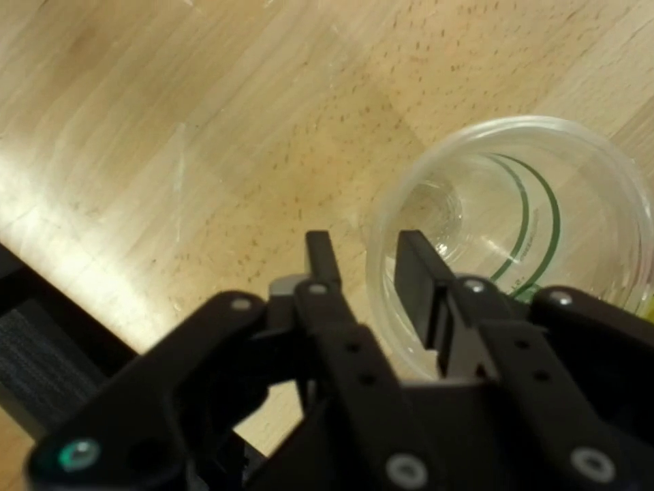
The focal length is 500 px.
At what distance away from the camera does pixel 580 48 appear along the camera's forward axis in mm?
264

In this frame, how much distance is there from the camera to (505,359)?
0.10 m

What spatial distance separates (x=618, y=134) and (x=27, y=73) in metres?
0.31

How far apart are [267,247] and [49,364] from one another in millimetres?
1155

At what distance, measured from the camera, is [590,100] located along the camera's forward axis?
27.0 centimetres

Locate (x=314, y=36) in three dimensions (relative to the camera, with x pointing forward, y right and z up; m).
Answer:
(0.249, -0.007, 0.105)

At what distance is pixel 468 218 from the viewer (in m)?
0.29

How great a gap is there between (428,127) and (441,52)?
3.8 cm

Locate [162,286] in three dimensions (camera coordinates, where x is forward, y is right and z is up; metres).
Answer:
(0.268, -0.090, -0.022)

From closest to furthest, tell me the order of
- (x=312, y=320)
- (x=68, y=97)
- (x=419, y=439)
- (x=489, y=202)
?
(x=419, y=439) → (x=312, y=320) → (x=68, y=97) → (x=489, y=202)

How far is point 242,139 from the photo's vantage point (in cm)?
25.6

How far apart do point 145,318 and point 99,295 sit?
0.03 meters

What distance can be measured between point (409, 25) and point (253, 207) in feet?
0.40

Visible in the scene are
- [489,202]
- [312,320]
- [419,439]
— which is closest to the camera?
[419,439]

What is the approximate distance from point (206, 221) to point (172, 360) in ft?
0.56

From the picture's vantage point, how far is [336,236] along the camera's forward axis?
272 millimetres

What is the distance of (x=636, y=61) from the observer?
26.8 centimetres

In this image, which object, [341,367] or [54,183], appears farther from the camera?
[54,183]

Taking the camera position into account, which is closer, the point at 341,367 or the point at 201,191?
the point at 341,367

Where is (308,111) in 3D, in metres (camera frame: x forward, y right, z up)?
(0.256, -0.010, 0.069)

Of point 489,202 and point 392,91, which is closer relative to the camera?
point 392,91

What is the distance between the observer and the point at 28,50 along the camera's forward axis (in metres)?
0.24

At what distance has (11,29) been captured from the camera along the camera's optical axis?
233mm
